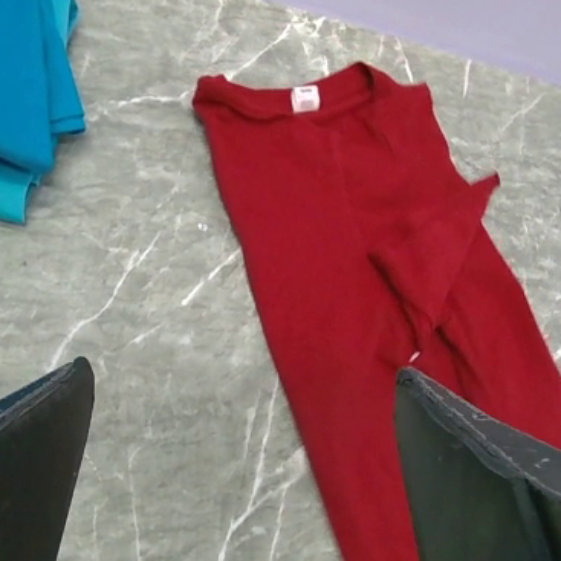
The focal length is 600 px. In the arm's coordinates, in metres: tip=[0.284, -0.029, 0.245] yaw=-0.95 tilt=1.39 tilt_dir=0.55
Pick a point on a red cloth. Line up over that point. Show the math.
Red cloth: at (375, 265)
Spot straight below the gripper: (117, 518)
Error right in the picture ≈ 0.174 m
Error up in the picture ≈ 0.200 m
Picture right, in the arm's axes = (cos(yaw), sin(yaw)) = (cos(-0.95), sin(-0.95)) = (0.582, -0.813)
Picture up, in the arm's axes = (-sin(yaw), cos(yaw)) = (0.813, 0.582)
Move = error right × picture right + error up × picture up = 0.174 × (0.582, -0.813) + 0.200 × (0.813, 0.582) = (0.264, -0.025) m
Goal = tip + move = (0.284, -0.029) + (0.264, -0.025) = (0.548, -0.054) m
Length of the move = √(0.264² + (-0.025)²) = 0.265 m
Lined up already (within 0.02 m)? 0.265 ≥ 0.02, so no
